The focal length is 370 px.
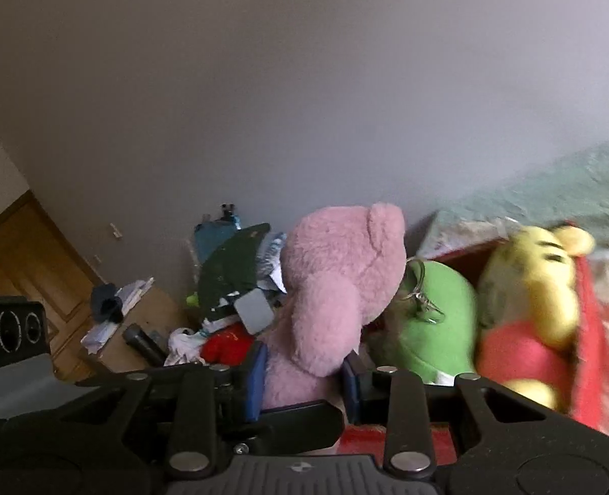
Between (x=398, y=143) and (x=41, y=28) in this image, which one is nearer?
(x=398, y=143)

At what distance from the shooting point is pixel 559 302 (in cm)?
19.9

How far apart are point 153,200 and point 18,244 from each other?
5.224 ft

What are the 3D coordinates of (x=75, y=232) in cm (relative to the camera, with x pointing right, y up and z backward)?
(-149.0, 11.1, -213.3)

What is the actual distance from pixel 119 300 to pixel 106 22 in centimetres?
93.0

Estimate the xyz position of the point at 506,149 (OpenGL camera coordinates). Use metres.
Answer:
(0.374, 0.185, -0.615)

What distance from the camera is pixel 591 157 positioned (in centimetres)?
49.4

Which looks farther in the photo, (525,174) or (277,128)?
(277,128)

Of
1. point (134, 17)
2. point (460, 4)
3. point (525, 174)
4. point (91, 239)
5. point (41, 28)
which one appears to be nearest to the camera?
point (460, 4)

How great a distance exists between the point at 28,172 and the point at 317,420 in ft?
9.044

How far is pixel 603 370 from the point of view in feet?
0.817

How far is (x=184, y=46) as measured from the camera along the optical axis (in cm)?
82.0

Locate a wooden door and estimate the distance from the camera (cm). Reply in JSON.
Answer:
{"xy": [14, 264], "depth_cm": 203.4}

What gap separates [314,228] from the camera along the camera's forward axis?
0.570 feet

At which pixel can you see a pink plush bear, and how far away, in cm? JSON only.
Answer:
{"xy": [333, 295], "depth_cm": 15.0}

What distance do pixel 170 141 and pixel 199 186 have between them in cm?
17.5

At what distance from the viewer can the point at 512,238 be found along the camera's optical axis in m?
0.257

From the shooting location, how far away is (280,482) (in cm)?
5.1

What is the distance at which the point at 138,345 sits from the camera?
3.340ft
